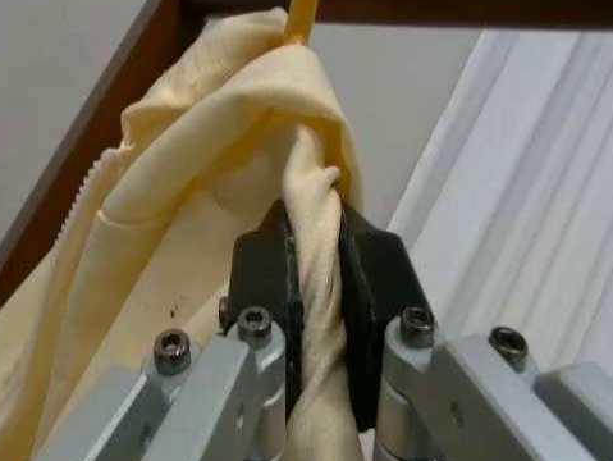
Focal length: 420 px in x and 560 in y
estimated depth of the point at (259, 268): 0.10 metres.
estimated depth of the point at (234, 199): 0.15 metres.
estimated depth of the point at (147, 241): 0.15 metres.
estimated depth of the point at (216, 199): 0.15 metres.
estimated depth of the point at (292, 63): 0.14 metres.
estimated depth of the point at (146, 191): 0.15 metres.
